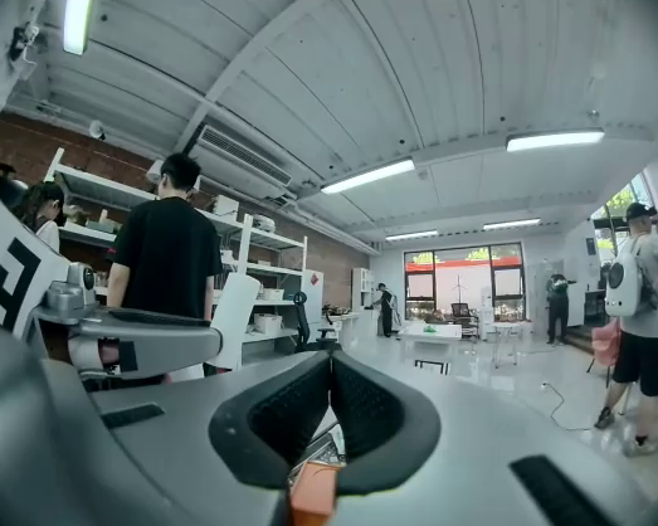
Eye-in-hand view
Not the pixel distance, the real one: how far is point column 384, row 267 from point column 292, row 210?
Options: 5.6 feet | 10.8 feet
10.8 feet

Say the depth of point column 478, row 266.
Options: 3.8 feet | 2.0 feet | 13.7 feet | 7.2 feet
13.7 feet

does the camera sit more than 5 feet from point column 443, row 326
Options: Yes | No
Yes

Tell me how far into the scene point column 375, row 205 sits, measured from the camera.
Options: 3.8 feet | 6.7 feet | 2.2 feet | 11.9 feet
11.9 feet

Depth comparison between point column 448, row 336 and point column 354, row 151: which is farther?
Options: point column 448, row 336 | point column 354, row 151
point column 354, row 151

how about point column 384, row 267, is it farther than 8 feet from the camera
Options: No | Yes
Yes

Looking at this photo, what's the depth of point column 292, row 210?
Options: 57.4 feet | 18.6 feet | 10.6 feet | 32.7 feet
10.6 feet

